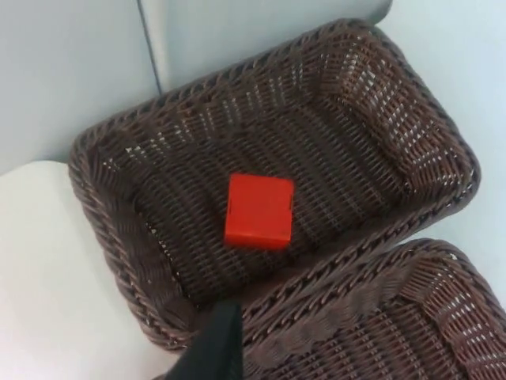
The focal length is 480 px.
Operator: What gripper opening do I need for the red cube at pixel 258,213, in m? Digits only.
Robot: 0.049
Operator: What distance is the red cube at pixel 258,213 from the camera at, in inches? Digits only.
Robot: 14.6
